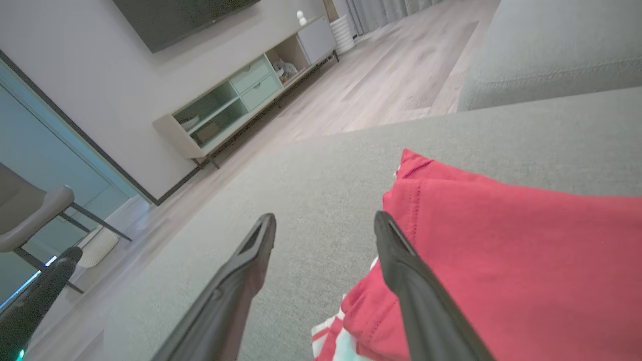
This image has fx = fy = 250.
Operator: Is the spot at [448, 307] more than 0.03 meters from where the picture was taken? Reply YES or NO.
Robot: YES
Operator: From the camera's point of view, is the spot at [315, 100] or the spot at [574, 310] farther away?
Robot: My answer is the spot at [315, 100].
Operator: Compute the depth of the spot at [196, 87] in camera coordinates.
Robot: 2.04 meters from the camera.
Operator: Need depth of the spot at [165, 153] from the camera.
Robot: Approximately 1.96 meters.
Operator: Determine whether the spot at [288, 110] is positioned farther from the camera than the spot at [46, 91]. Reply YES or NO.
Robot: YES
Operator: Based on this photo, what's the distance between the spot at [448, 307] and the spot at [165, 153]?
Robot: Roughly 2.32 meters in a straight line.
